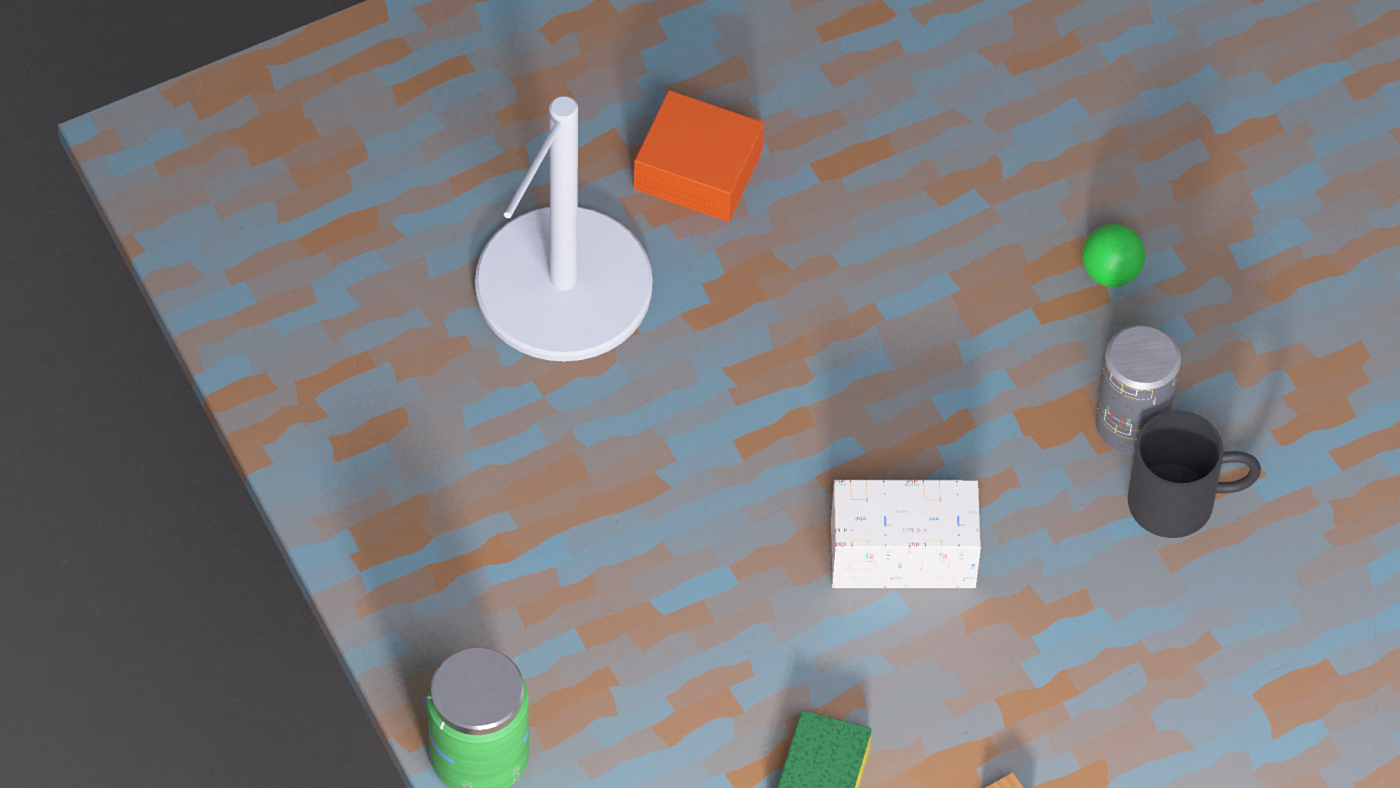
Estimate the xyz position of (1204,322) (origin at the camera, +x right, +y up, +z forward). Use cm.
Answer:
(45.4, 6.4, 533.1)

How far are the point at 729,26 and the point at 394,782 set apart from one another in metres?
1.02

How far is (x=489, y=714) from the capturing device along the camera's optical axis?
497.3 centimetres

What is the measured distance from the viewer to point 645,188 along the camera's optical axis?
211.90 inches

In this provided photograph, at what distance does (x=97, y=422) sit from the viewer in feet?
20.68

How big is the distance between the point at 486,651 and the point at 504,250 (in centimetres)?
48.3

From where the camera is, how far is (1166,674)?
5.15 meters

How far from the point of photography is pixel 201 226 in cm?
536.2

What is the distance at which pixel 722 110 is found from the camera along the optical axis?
17.648ft

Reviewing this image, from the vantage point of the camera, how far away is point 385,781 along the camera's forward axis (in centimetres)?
609.4

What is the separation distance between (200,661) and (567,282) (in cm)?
101.6

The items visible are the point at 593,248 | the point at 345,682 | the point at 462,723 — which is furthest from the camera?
the point at 345,682

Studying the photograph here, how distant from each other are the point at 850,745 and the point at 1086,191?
0.63m

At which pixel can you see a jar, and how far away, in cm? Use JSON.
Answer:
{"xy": [478, 720], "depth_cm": 497.0}

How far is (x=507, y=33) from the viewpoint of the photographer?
5476 millimetres

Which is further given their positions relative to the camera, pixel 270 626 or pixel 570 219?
pixel 270 626

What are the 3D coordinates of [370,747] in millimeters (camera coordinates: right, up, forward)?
(-340, -365, 6114)

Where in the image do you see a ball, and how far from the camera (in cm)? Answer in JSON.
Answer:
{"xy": [1113, 255], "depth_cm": 530.3}

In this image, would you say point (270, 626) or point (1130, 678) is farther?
point (270, 626)
